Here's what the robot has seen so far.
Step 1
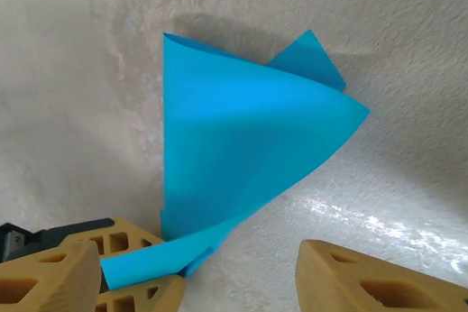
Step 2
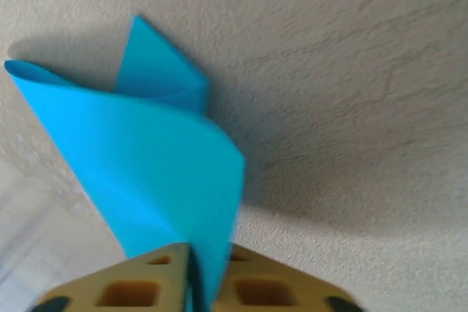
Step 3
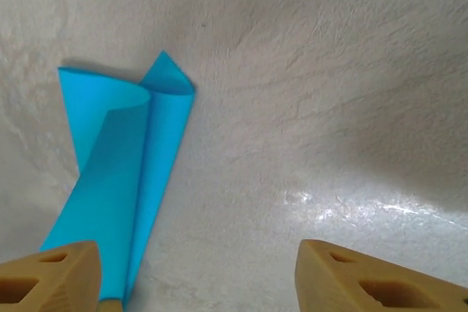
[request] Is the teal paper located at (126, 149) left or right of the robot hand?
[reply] Left.
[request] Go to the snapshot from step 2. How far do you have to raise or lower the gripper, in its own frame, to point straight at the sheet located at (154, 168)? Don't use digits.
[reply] Two centimetres up.
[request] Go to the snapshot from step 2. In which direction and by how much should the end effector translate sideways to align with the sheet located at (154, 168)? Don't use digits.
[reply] One centimetre to the left.
